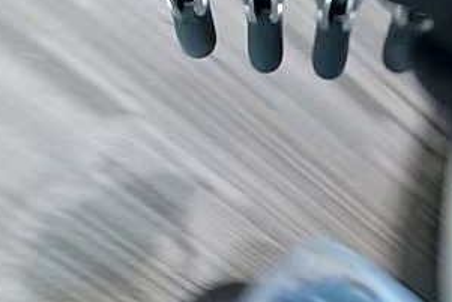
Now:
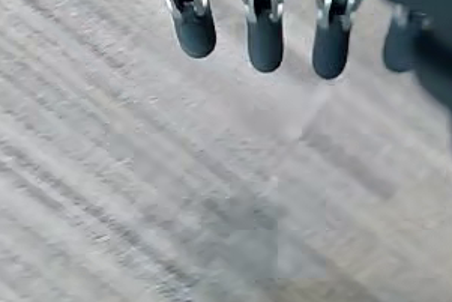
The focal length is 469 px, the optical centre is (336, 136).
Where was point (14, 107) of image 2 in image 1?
out of view
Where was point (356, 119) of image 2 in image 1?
[127, 151]
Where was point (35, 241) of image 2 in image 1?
out of view
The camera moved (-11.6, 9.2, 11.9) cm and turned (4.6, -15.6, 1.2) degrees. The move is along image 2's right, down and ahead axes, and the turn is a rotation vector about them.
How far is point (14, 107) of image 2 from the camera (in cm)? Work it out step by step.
In image 1: out of view, so can't triangulate
Estimated depth ≈ 49.9 cm
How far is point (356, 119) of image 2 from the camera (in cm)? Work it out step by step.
In image 1: (127, 151)
Lens distortion: small
Corrected for the turn = (127, 151) rotated by (-4.6, 15.6, -1.2) degrees = (267, 189)
Shift in x = 267 - 356 = -89 px
Pixels from centre = 267 - 336 = -69 px
Depth = (focal length × move right - pixels from centre × move ahead) / shift = (469 × (-11.6) - (-69) × 11.9) / (-89) = (-5440.4 - (-821.1)) / (-89) = -4619.3 / (-89) = 51.9 cm
